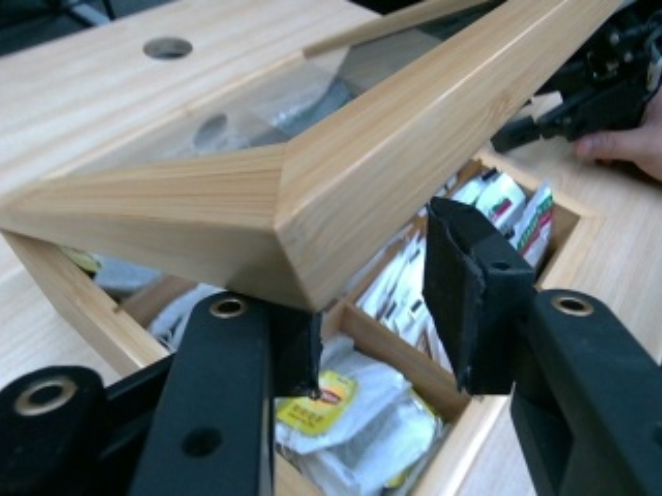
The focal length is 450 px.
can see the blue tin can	false
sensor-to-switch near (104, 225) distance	not in this picture
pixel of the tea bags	(340, 414)
